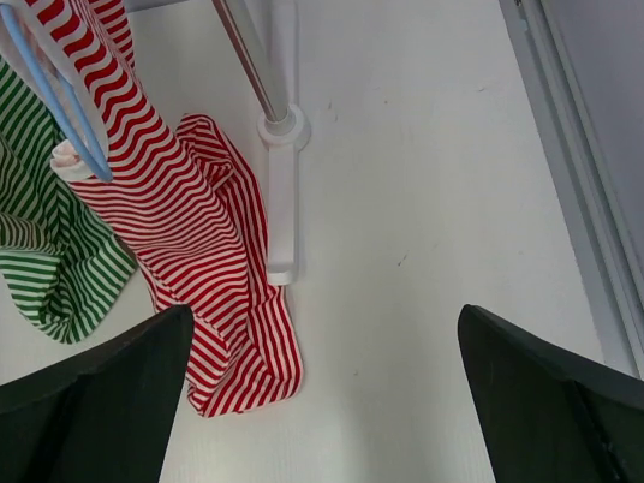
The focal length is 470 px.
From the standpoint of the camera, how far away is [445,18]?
58.0 cm

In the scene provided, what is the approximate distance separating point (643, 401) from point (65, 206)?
575mm

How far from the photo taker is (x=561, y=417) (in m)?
0.084

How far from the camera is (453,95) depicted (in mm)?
545

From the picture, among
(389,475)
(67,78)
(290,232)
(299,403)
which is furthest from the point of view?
(290,232)

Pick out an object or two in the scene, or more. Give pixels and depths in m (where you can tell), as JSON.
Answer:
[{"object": "blue hanger", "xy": [41, 76]}, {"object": "table", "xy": [469, 202], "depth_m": 0.504}]

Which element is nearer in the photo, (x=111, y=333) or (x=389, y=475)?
(x=389, y=475)

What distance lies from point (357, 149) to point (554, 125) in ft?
0.754

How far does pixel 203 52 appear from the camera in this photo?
60.9cm

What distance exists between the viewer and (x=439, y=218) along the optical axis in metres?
0.502

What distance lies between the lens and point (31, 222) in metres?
0.435

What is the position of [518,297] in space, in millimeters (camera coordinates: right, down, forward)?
(197, 56, 467)

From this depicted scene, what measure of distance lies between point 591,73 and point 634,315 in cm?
27.5

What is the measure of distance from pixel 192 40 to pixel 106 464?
619 millimetres

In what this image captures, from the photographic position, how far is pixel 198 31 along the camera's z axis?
621 mm

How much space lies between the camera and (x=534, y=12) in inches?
23.26

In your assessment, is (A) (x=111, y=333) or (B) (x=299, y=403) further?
(A) (x=111, y=333)

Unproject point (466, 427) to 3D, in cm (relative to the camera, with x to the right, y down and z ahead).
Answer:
(13.7, 17.5, 43.6)
